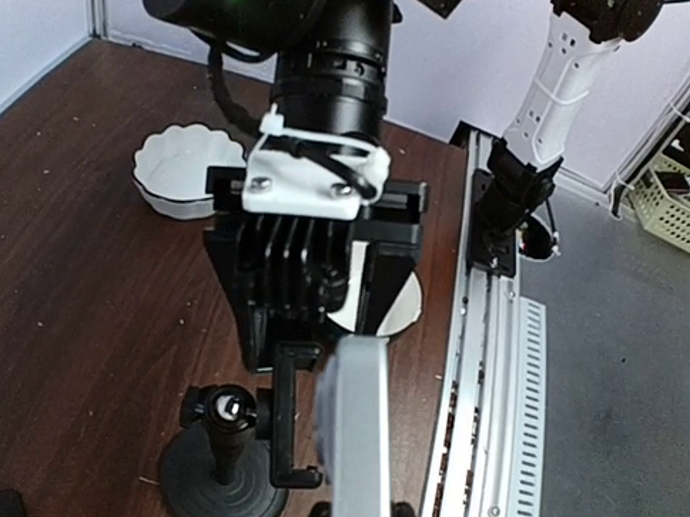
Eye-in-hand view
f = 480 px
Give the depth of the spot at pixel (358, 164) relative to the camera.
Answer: 16.2 cm.
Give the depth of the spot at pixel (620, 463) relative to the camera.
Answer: 46.7 cm.
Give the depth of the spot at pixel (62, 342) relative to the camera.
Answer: 41.3 cm.
